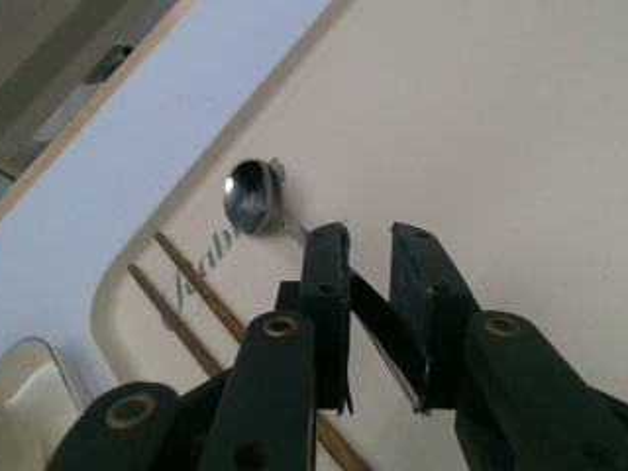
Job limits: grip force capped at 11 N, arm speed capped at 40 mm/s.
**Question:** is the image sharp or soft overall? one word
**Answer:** Soft

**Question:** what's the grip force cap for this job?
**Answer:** The grip force cap is 11 N.

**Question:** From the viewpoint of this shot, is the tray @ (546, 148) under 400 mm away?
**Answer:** yep

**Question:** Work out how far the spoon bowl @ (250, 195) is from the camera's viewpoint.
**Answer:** 207 mm

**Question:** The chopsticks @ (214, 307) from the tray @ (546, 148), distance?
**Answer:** 153 mm

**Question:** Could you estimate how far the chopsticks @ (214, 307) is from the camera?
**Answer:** 194 mm

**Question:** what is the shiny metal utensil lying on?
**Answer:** It is lying on the cream tray.

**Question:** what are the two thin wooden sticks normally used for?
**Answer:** They are normally used for picking up food when eating.

